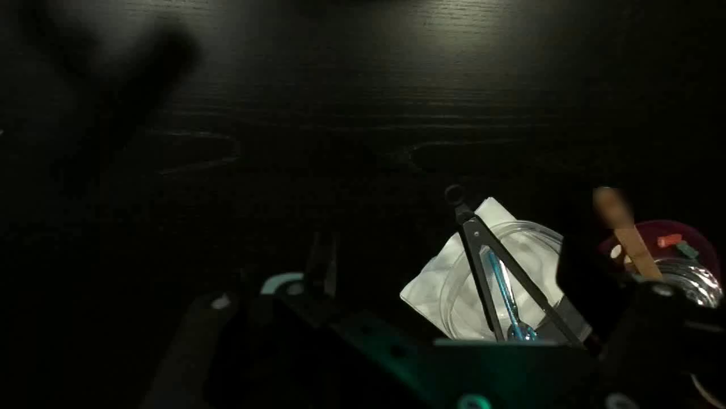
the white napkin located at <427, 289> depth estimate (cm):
52.0
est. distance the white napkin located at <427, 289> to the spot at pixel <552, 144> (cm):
23.1
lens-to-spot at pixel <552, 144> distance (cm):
49.8
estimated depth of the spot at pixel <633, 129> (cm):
50.1
